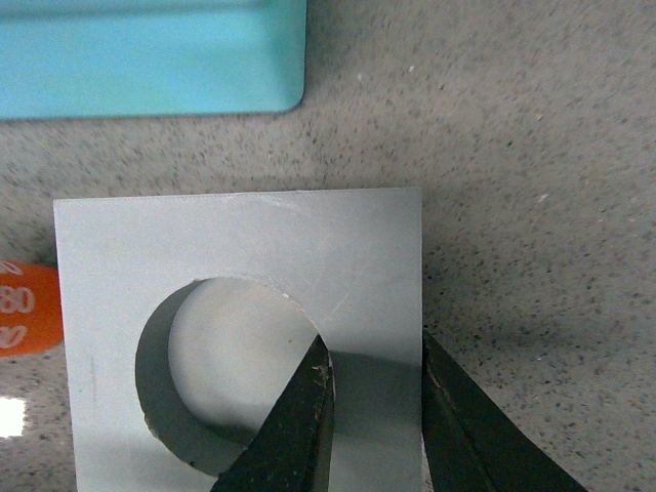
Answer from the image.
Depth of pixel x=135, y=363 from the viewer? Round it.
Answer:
10 cm
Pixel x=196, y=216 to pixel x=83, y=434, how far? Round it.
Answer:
6 cm
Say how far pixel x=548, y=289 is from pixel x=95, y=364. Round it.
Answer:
19 cm
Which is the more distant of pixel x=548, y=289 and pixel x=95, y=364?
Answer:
pixel x=548, y=289
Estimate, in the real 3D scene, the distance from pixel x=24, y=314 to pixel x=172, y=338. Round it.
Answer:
11 cm
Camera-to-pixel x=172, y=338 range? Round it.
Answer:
11 cm
